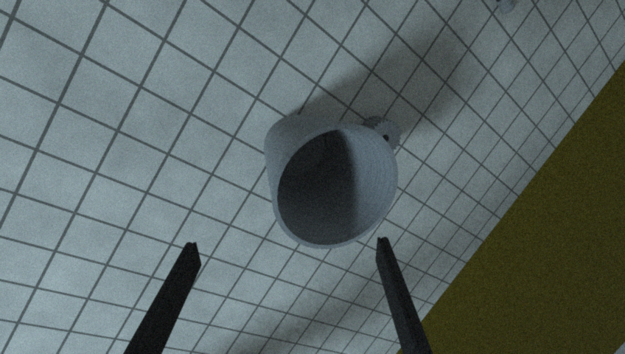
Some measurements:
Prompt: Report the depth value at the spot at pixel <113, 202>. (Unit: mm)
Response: 226 millimetres

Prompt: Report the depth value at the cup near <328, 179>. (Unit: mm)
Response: 244 millimetres

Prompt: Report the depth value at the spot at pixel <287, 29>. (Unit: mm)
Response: 221 millimetres

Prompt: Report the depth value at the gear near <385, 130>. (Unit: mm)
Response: 254 millimetres

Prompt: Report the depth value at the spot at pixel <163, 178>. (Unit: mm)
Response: 231 millimetres

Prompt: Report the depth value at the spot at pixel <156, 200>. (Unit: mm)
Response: 236 millimetres

